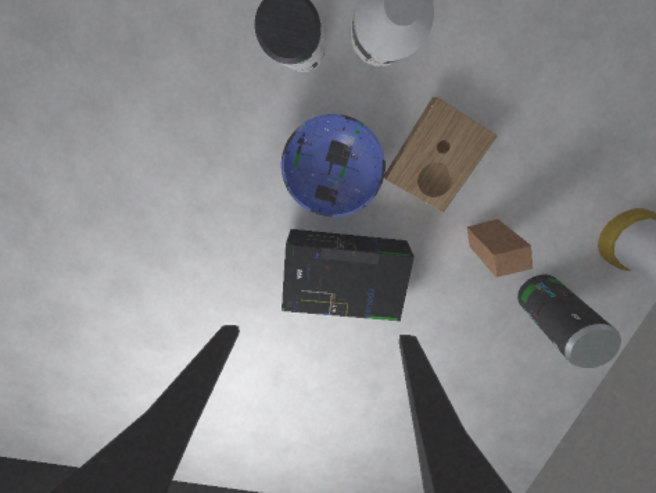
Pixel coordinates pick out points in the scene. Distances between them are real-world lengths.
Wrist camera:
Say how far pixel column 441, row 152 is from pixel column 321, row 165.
about 155 millimetres
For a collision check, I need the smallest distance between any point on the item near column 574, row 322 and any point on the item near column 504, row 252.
about 83 millimetres
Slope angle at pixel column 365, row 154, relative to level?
about 37°
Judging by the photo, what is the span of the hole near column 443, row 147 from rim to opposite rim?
about 17 millimetres
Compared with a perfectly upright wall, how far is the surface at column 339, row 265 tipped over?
about 90°
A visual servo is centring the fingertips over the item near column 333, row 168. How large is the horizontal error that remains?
about 10 millimetres
